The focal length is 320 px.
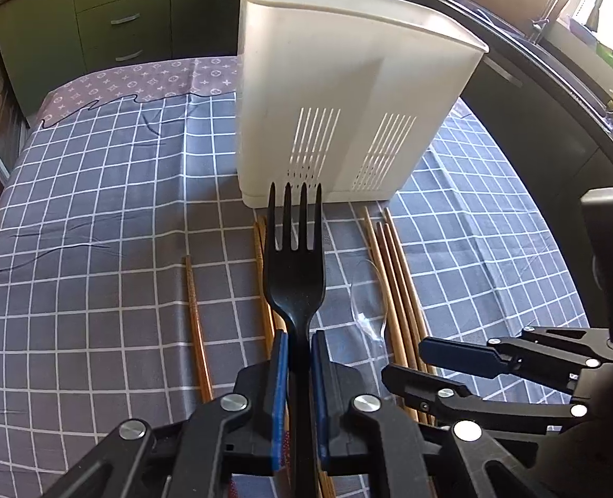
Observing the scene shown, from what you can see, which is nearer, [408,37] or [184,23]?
[408,37]

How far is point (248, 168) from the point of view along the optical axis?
0.21m

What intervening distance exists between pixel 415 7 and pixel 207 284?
241 mm

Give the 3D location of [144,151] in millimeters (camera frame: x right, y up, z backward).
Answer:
(-147, 91, -260)

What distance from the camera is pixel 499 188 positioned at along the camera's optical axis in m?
0.33

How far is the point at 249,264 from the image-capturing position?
0.22m

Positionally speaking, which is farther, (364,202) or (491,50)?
(491,50)

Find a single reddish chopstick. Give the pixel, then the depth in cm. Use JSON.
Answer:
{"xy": [195, 324], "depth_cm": 18.9}

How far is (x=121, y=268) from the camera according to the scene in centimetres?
20.0

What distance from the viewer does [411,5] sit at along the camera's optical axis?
16.7 centimetres

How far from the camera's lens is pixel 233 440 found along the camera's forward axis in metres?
0.06

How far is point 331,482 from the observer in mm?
154

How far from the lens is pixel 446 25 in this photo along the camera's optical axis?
0.17 meters

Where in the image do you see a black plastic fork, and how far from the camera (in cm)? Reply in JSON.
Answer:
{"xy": [294, 275], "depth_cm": 13.0}

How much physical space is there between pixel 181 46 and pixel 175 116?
5.222ft

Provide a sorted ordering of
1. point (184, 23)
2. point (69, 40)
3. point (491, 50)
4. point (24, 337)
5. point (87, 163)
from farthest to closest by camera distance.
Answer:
point (184, 23) > point (69, 40) > point (491, 50) > point (87, 163) > point (24, 337)

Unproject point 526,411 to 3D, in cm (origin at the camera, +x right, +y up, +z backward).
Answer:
(8.7, -6.2, -9.3)

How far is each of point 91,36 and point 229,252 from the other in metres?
1.62

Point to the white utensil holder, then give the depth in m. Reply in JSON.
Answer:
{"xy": [343, 101], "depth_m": 0.169}

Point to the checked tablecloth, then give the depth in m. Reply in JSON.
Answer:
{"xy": [89, 259], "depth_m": 0.198}

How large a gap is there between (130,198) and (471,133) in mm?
412
